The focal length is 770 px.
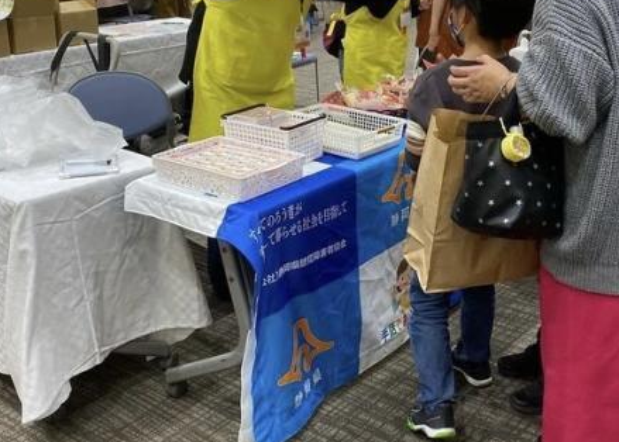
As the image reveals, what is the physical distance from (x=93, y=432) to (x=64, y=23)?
2.00 m

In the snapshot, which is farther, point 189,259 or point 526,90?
point 189,259

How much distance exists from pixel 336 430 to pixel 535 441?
521mm

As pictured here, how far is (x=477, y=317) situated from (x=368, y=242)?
362mm

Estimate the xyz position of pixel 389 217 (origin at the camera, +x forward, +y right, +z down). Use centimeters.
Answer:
(219, 23, -1)

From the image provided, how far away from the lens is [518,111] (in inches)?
54.9

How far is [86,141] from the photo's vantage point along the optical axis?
2123 mm

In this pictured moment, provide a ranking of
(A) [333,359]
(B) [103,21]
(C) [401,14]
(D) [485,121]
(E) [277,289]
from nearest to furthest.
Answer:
(D) [485,121] → (E) [277,289] → (A) [333,359] → (C) [401,14] → (B) [103,21]

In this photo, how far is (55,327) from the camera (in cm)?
196

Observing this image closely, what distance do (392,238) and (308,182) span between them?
446 millimetres

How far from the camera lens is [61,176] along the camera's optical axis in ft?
6.46

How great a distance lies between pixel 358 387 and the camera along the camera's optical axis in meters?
2.25

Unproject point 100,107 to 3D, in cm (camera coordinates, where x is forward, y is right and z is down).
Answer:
(268, -71, -39)

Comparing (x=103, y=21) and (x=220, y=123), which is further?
(x=103, y=21)

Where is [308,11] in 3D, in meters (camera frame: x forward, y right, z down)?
(2.38, 0.00, -0.65)

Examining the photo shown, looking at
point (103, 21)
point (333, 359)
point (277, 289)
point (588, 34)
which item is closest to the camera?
point (588, 34)

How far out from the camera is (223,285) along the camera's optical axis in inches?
107

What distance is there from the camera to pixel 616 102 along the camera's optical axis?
1224mm

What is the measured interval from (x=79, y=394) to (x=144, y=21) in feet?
8.38

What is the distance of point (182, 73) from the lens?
97.7 inches

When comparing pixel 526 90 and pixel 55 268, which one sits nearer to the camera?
pixel 526 90

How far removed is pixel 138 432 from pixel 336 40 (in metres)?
2.00

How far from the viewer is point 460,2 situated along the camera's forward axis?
64.6 inches
